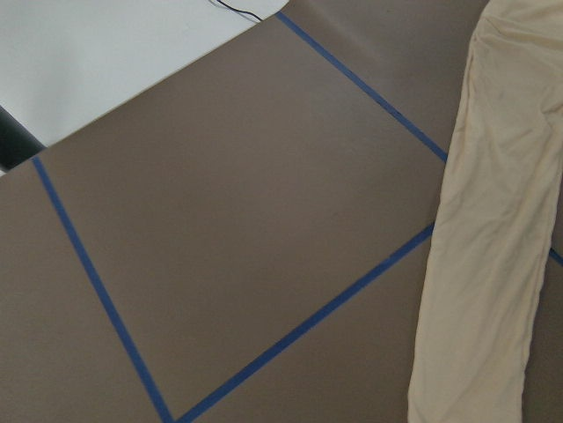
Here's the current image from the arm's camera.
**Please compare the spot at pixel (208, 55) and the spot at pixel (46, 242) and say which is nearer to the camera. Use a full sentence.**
From the camera's viewpoint, the closer of the spot at pixel (208, 55) and the spot at pixel (46, 242) is the spot at pixel (46, 242).

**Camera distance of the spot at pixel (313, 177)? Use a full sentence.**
Relative to the camera, the spot at pixel (313, 177) sits at a depth of 0.454 m.

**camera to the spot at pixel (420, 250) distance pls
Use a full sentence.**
Relative to the camera, the spot at pixel (420, 250) sits at a depth of 0.413 m.

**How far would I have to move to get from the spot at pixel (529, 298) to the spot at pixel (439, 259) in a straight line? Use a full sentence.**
A string stretched from the spot at pixel (529, 298) to the spot at pixel (439, 259) would measure 0.088 m.

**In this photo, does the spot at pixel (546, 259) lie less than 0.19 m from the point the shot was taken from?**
No

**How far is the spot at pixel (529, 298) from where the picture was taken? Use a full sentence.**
As far as I can tell, the spot at pixel (529, 298) is 0.388 m from the camera.

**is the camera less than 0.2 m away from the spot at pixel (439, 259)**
No

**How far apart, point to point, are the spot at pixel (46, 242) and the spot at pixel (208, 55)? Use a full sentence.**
The distance separating the spot at pixel (46, 242) and the spot at pixel (208, 55) is roughly 0.299 m.

